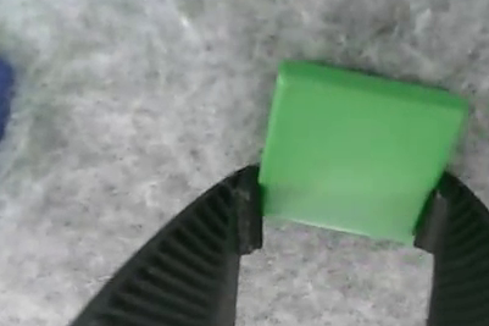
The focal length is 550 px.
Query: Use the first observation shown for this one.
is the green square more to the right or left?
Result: Right.
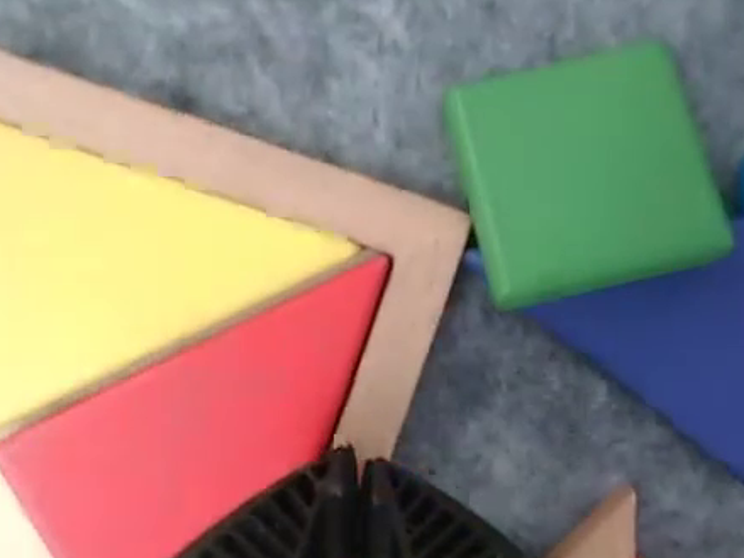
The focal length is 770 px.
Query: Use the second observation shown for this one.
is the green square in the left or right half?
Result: Right.
